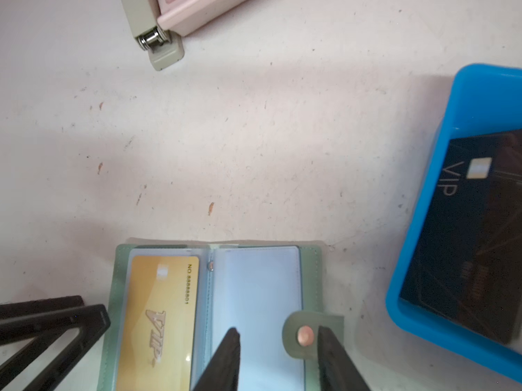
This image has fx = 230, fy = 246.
Lining my fingers up with the gold card takes a sideways move of 8 cm left.
The gap from the gripper tips to the blue plastic tray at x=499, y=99 is around 16 cm.
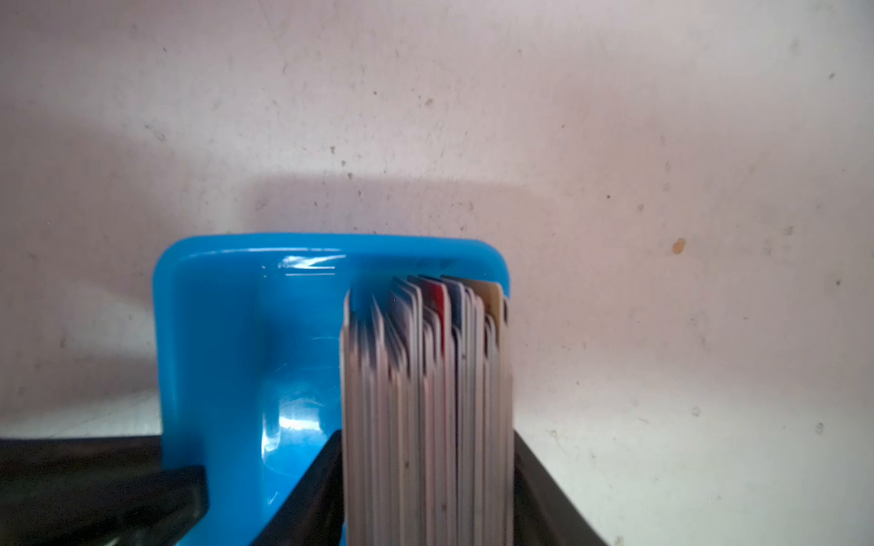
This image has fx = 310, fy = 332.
Lining my fingers up with the bright blue plastic tray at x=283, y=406 takes a sideways move of 5 cm left.
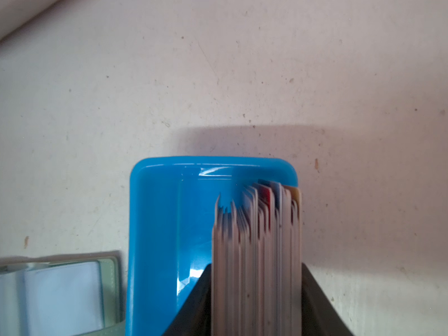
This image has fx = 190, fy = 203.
Lining my fingers up with the blue tray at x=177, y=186 takes a sideways move of 5 cm left.
